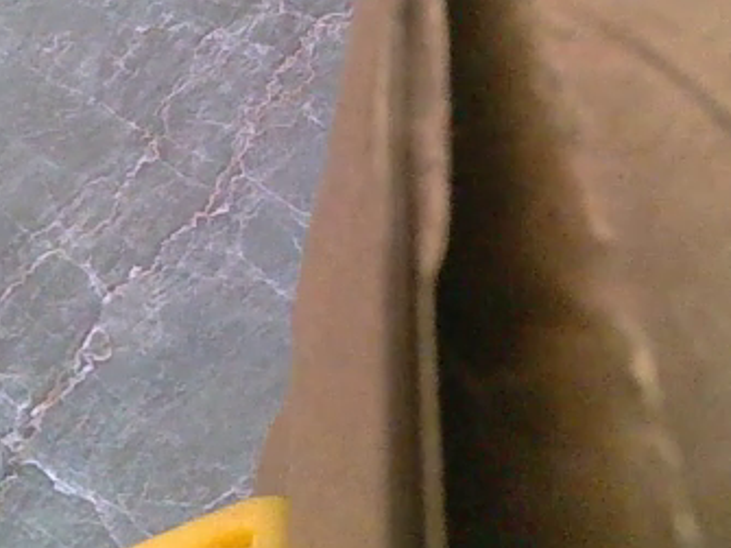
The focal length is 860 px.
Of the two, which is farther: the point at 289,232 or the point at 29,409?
the point at 289,232

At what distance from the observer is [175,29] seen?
194mm

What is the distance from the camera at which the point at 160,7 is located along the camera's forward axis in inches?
7.71

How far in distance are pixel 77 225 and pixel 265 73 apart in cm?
5.6

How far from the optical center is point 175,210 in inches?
6.91

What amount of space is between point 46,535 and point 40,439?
0.017 m

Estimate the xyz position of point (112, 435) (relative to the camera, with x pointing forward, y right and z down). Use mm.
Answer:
(155, -46, 29)

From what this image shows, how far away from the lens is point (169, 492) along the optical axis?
153mm

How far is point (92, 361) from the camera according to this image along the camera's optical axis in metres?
0.160

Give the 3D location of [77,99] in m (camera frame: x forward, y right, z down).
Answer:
(0.182, -0.063, -0.038)

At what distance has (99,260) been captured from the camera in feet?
0.551

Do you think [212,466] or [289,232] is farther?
[289,232]

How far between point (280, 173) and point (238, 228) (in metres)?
0.016

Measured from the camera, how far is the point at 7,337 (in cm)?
15.8

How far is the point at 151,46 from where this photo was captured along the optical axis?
19.1cm

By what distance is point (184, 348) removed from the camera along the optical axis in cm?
16.4

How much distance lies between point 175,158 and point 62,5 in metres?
0.049

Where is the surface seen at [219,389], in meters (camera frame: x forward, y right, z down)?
(0.163, -0.028, 0.022)

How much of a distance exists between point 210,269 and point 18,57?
0.067 m

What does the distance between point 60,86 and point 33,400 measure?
2.76 inches
